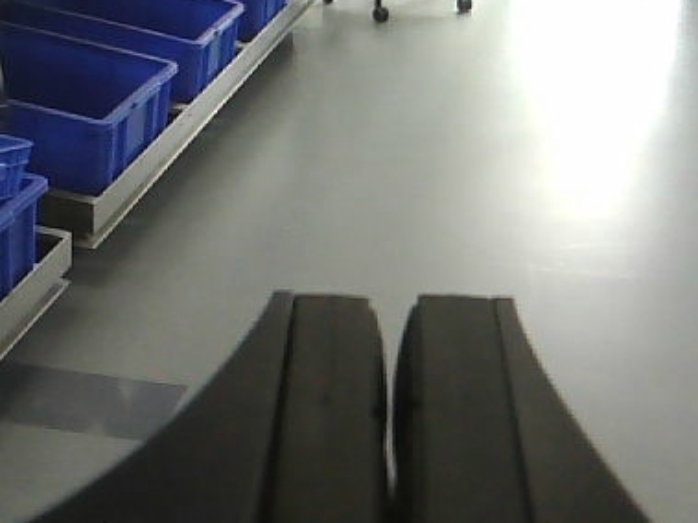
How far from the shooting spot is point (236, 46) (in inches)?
99.01

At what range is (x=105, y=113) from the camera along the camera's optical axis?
1.97 m

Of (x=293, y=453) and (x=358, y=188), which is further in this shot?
(x=358, y=188)

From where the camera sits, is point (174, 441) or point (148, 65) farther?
point (148, 65)

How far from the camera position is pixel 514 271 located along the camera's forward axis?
1.89 m

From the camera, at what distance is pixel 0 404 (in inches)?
61.60

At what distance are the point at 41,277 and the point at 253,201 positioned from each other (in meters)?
0.68

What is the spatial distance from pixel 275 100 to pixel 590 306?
53.78 inches

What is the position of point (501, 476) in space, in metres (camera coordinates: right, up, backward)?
(0.014, -0.020, -0.087)

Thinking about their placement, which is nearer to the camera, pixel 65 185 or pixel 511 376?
pixel 511 376

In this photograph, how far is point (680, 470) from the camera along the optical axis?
139.9 centimetres

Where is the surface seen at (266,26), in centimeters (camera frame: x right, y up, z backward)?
(-25.5, 71.8, -273.3)

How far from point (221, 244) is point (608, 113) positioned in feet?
4.15

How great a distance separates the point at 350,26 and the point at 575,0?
38.14 inches

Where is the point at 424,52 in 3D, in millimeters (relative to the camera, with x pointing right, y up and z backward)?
(268, 740, -3165)

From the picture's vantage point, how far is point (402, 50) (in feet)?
10.48

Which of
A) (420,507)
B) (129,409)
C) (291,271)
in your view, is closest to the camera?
(420,507)

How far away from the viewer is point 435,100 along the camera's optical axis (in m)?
2.75

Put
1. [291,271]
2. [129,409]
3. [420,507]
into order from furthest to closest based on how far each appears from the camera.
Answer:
1. [291,271]
2. [129,409]
3. [420,507]

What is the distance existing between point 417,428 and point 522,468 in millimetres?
11

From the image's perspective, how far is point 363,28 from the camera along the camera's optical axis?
344.9 centimetres

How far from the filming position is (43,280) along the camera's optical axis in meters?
1.61

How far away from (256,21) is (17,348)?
132.0cm
